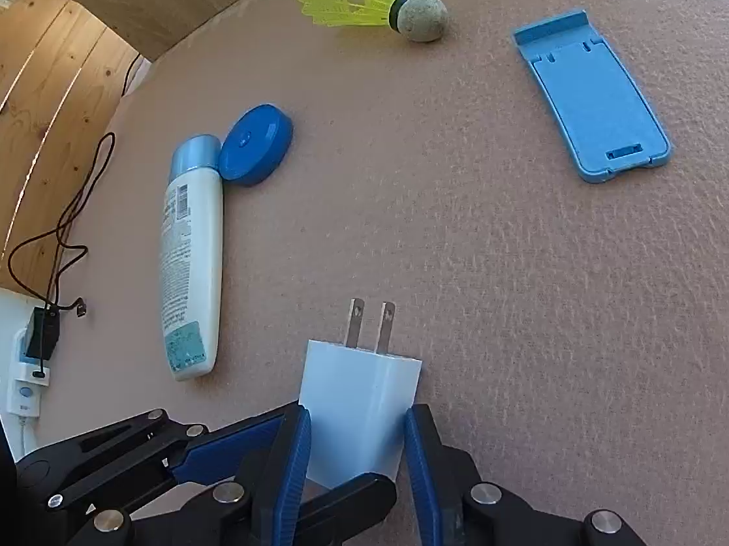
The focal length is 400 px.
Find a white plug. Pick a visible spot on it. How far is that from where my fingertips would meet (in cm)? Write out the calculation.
Where the fingertips would meet: at (359, 423), depth ~ 12.9 cm
White plug: at (355, 394), depth ~ 12.0 cm
Ahead = object depth - fingertip depth = 12.0 - 12.9 = -0.9 cm
Right of the fingertips ~ -0.1 cm
Down from the fingertips ~ -1.2 cm
Total distance = sqrt(ahead**2 + right**2 + down**2) = sqrt((-0.9)**2 + (-0.1)**2 + (-1.2)**2) = 1.5 cm
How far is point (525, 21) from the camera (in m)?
0.135
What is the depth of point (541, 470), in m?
0.106
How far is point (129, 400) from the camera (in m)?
0.255
